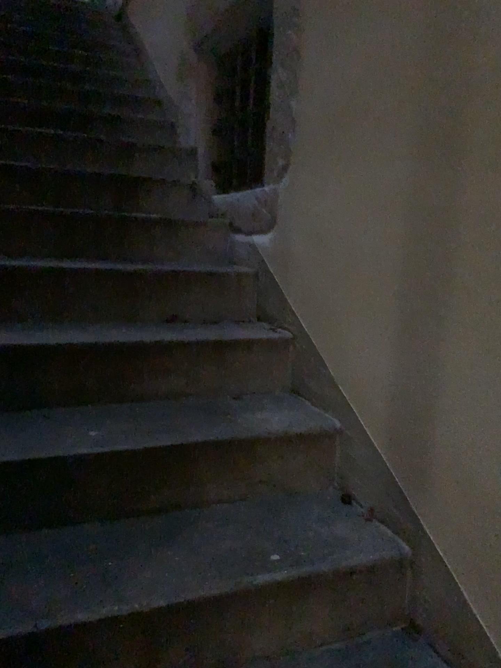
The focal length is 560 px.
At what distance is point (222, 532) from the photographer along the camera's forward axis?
1252 mm

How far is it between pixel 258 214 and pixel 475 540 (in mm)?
1367

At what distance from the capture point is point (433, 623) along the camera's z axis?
3.88 ft

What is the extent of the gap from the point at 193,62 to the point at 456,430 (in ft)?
8.39

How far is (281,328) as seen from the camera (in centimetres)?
184

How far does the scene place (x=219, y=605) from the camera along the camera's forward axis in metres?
1.07

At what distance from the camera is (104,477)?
50.1 inches

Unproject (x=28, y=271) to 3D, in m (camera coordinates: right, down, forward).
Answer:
(-0.70, -0.17, 1.75)

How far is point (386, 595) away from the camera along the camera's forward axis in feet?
4.02

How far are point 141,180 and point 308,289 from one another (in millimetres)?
1170

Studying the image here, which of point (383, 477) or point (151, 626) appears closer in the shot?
point (151, 626)

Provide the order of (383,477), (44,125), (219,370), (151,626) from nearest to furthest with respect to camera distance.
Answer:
(151,626) < (383,477) < (219,370) < (44,125)

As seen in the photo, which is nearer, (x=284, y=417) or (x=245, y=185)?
(x=284, y=417)

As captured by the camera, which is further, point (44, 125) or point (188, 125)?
point (188, 125)

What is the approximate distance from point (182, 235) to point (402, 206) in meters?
1.18

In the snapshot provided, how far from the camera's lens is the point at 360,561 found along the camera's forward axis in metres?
1.19

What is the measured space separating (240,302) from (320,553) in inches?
39.3

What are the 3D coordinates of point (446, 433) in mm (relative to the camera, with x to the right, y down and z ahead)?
(394, 214, 1116)

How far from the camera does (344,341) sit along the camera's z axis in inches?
58.7

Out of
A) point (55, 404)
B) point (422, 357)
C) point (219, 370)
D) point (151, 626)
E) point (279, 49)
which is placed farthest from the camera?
point (279, 49)

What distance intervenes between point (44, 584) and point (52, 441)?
329 millimetres

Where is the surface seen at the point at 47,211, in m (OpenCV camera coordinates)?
(-0.76, -0.43, 2.09)

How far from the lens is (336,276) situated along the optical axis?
151cm
